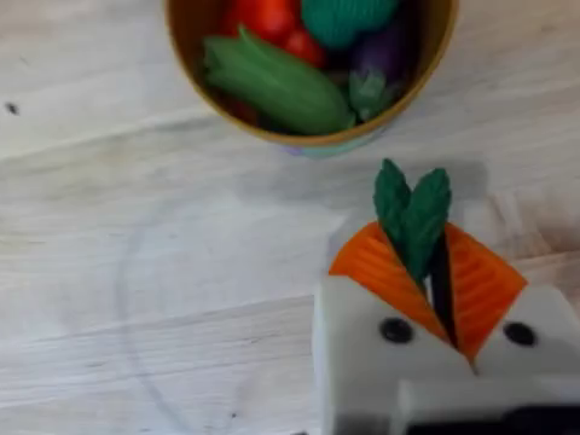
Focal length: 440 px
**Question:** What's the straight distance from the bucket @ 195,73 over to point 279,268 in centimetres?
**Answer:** 14.6 centimeters

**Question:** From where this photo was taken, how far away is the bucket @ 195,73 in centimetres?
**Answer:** 22.4 centimeters

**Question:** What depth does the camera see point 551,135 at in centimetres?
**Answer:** 28.5 centimeters

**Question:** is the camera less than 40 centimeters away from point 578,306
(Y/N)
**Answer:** Y

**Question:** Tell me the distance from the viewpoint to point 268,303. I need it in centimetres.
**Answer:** 31.3 centimeters

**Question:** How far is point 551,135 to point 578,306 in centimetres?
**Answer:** 11.4 centimeters

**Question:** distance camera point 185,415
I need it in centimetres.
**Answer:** 32.1 centimeters

